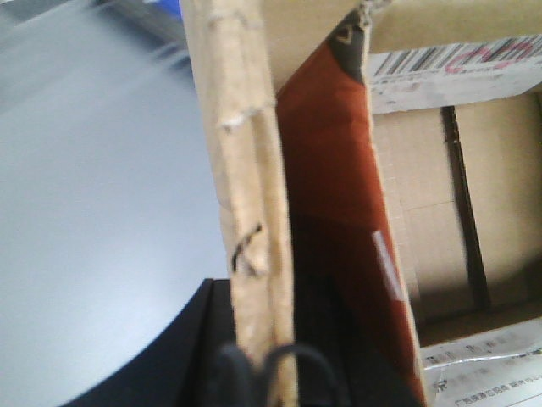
The barcode label at (457, 68): less than 10 centimeters from camera? Return a boolean. -> False
Is it pixel (312, 348) or pixel (396, 88) that's closer to the camera? -> pixel (312, 348)
What's the depth to pixel (309, 297) (centimetres)? -> 8.6
Taking depth into account, what's the distance between pixel (306, 354) and the barcode label at (457, 68) (centimetres)? -> 13.8
Which one's further back, pixel (320, 233) or pixel (259, 15)? -> pixel (320, 233)
Taking pixel (306, 354) as the closer one, how much farther is pixel (406, 271) (centimetres)? -> 18.2
